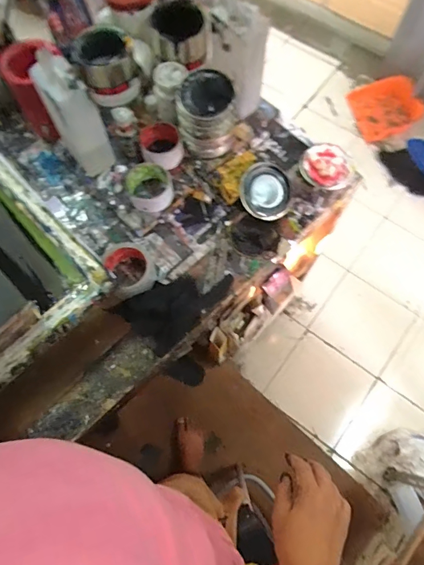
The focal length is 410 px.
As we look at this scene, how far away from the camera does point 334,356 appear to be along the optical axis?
60.54 inches

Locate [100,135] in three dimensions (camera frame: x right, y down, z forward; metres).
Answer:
(-0.195, -0.255, 0.707)

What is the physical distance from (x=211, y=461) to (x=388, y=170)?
1463 millimetres

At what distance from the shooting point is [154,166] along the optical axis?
2.543 feet

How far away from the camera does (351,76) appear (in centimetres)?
223.3

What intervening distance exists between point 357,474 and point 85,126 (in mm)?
1344

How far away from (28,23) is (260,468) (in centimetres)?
195.2

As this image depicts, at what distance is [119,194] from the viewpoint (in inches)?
31.88

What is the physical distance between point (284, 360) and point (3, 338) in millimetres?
1104

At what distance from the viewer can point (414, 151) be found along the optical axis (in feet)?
5.87

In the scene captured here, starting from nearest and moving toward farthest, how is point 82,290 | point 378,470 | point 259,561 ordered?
point 82,290 < point 259,561 < point 378,470

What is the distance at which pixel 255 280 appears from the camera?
773mm

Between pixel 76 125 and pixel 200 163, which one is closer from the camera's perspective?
pixel 76 125

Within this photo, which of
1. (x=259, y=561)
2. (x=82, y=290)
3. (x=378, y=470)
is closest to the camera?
(x=82, y=290)

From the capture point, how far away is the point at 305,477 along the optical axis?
49.3cm

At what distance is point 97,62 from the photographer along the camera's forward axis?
767 millimetres

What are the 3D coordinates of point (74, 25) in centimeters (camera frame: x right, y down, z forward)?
(-25.4, -47.4, 75.0)

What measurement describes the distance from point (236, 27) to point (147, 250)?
0.41 meters

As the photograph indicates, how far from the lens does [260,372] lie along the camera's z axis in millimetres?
1510

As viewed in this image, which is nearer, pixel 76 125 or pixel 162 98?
pixel 76 125

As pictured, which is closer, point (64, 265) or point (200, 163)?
point (64, 265)

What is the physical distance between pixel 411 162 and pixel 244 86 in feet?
4.28

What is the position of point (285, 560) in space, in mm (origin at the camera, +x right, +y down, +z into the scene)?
(80, 300, 440)
